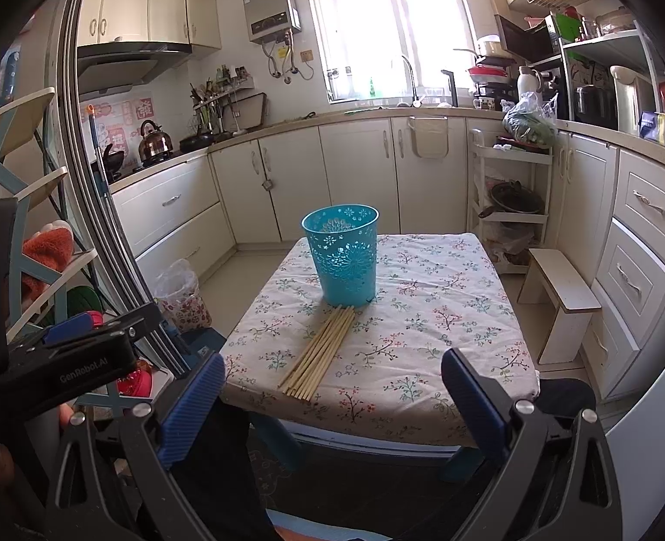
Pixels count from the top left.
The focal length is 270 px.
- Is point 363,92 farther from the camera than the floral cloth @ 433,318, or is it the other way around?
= point 363,92
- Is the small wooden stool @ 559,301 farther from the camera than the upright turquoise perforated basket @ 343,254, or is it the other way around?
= small wooden stool
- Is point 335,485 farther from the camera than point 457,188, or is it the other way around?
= point 457,188
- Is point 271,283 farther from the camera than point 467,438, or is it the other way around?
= point 271,283
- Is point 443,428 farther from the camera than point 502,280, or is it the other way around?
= point 502,280
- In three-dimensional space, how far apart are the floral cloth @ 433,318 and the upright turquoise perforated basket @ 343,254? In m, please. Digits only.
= 0.185
